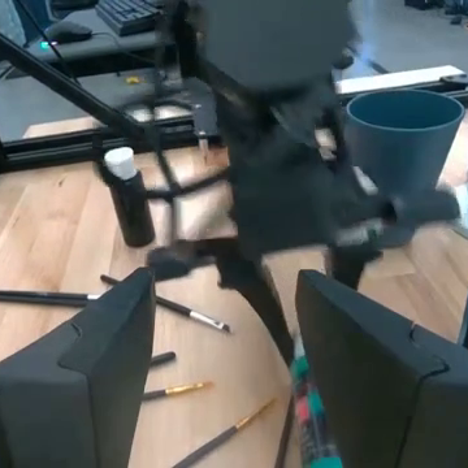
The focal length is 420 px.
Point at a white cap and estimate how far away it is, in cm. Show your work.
Position in the image: (120, 161)
Edge pixels: (117, 148), (123, 179)
Apparent size = √((123 − 117)² + (179 − 148)²) = 32 px
True size ≈ 3.1 cm
Distance = focal length × true size ÷ apparent size = 420 × 3.1 ÷ 32 = 40.7 cm
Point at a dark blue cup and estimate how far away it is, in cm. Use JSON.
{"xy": [394, 130], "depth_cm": 30.5}
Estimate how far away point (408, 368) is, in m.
0.061
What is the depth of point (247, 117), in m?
0.194
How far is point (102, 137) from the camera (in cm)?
62.5
